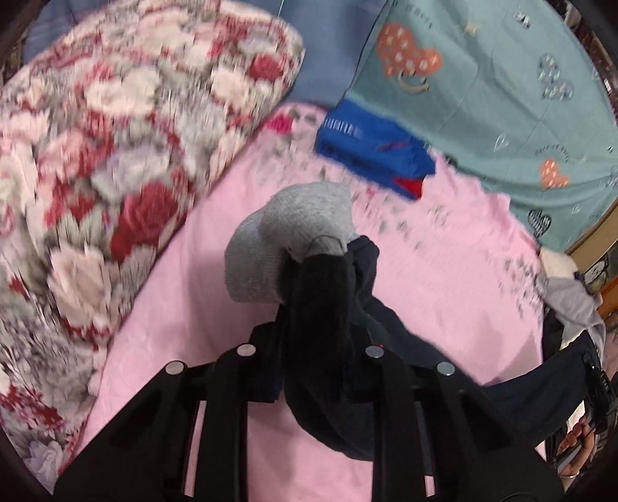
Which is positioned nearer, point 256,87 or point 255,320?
point 255,320

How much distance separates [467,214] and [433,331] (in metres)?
0.306

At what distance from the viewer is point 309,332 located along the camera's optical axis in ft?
0.296

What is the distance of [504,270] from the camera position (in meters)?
0.428

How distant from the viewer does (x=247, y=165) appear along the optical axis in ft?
1.048

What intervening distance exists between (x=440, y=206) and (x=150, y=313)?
49.2cm

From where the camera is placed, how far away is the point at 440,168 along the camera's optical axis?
49.3cm

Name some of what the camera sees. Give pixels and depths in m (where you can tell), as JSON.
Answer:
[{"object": "pink bedsheet", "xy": [216, 328], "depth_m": 0.202}, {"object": "pants", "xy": [325, 294], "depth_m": 0.094}, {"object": "folded blue garment", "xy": [371, 151], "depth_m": 0.356}, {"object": "teal heart-print blanket", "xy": [502, 97]}, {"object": "rolled floral quilt", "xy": [97, 174]}]

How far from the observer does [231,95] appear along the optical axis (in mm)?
241

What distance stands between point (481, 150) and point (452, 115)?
135 mm

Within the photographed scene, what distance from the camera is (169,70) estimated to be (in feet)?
0.587

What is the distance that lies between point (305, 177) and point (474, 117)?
18.76 inches

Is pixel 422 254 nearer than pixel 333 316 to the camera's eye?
No

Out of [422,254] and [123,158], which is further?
[422,254]

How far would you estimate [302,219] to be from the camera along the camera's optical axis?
106mm

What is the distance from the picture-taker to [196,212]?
9.85 inches

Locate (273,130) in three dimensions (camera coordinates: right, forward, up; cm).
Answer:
(-6.1, 37.2, 19.8)

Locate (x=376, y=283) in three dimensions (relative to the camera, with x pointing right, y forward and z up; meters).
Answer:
(0.087, 0.292, -0.048)
